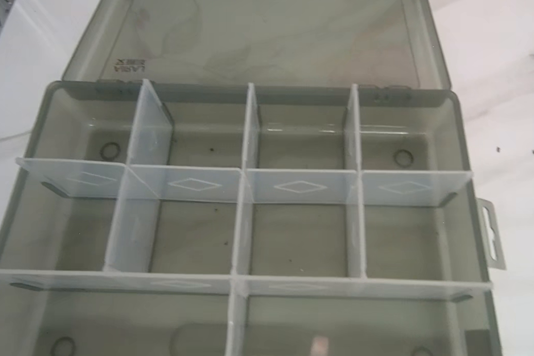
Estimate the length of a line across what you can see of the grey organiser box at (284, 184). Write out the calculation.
True size ~ 29.6 cm
Endpoints: (18, 176), (473, 190)
Size in pixels = sqrt((473 - 18)**2 + (190 - 176)**2) = 455 px
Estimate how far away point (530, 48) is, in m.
0.326
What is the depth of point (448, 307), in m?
0.240
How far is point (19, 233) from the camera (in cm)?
22.4
